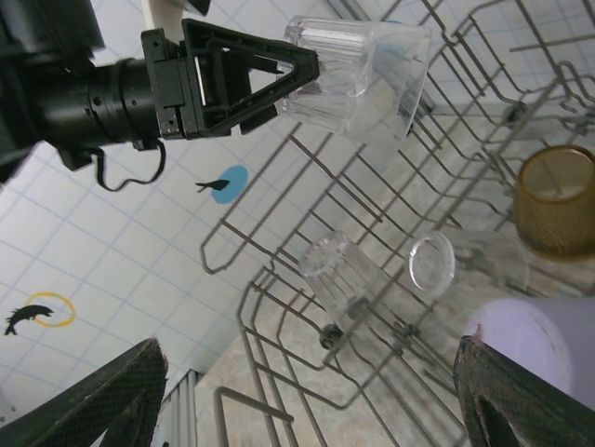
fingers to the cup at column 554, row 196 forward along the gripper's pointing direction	0.165 m
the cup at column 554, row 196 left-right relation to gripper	right
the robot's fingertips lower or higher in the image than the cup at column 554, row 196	lower
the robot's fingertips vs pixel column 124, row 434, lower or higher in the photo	higher
